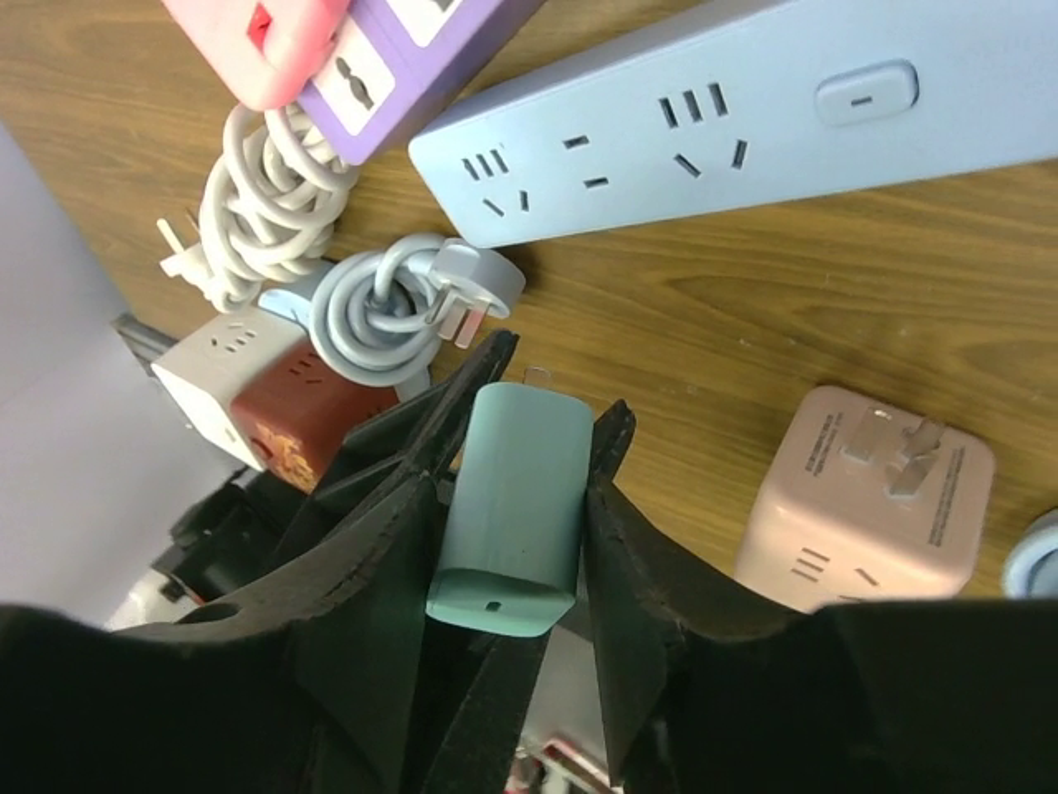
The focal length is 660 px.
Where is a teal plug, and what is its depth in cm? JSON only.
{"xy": [505, 579], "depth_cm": 13.4}
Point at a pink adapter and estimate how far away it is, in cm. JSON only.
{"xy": [872, 500], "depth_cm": 18.3}
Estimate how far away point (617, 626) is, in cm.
8.5
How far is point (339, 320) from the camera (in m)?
0.280
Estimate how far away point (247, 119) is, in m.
0.243
